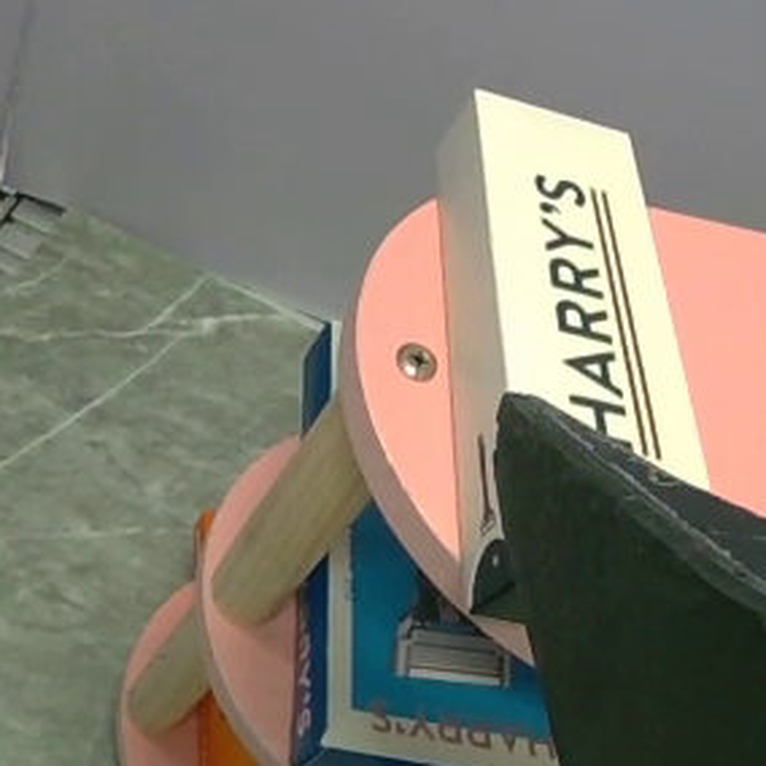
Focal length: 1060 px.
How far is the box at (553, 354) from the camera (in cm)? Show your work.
Real span: about 6.2 cm
Opposite edges: (452, 359), (678, 348)
Span in pixels = sqrt((678 - 452)^2 + (359 - 348)^2) = 226 px
Depth = focal length * real span / span in pixels = 1060 * 6.2 / 226 = 29.1 cm
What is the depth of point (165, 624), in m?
0.578
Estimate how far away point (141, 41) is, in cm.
66.7
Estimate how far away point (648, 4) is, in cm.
54.7
